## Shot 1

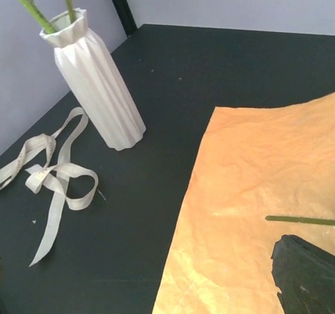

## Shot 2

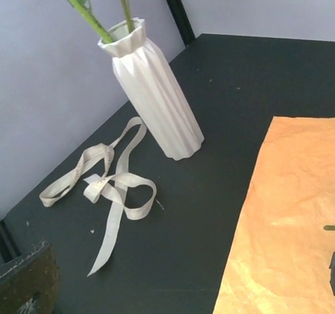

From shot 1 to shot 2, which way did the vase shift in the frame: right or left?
Right.

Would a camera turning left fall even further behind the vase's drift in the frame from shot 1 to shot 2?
Yes.

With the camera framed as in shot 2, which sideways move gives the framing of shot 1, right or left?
Right.

